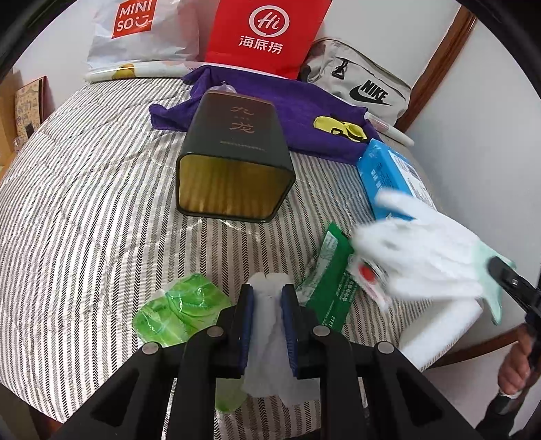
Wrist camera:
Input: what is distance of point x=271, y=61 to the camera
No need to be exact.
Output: about 15 inches
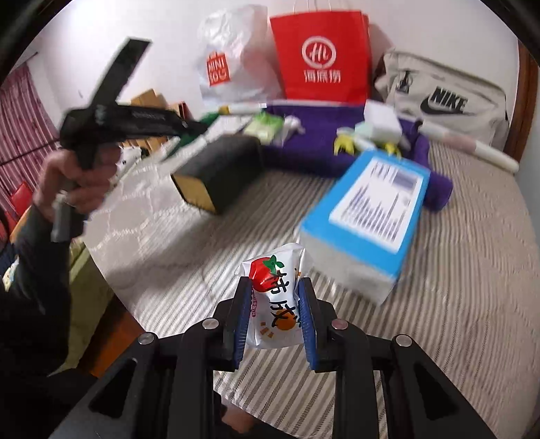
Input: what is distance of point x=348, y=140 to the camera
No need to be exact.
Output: about 12 inches
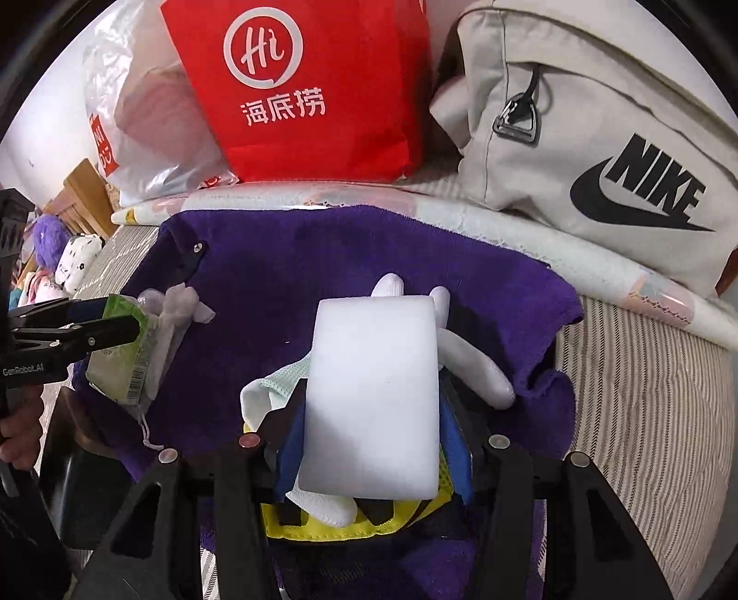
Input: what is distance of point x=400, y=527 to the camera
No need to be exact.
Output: about 4 inches
